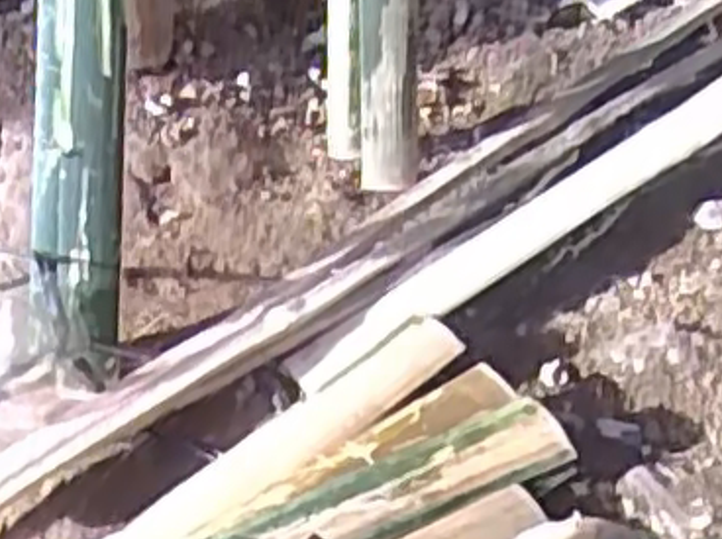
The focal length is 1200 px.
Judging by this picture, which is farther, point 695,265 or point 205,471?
point 695,265

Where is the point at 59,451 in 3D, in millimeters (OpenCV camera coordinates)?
(-192, 116, 745)

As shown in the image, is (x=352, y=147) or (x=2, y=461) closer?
(x=2, y=461)

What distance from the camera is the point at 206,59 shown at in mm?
1062

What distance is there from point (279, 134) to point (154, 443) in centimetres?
33.3

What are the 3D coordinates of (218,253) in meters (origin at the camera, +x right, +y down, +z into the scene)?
(-0.109, -0.012, 0.917)

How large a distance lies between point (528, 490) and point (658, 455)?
4.18 inches

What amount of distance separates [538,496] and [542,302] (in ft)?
0.68

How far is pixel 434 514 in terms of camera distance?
2.345 ft

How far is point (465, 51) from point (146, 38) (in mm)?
302

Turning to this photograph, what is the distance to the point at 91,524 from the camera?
0.74m

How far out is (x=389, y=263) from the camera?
2.900 ft

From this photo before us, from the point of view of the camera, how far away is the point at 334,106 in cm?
102.0

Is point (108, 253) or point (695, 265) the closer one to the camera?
point (108, 253)

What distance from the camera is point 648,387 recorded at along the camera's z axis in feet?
2.79

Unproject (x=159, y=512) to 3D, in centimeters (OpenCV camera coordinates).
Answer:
(-12.6, 15.2, 73.6)

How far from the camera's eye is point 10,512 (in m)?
0.75

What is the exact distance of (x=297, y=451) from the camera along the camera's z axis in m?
0.76

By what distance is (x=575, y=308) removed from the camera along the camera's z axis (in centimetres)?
90.6

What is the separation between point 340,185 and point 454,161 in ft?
0.31

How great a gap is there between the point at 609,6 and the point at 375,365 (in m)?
0.58
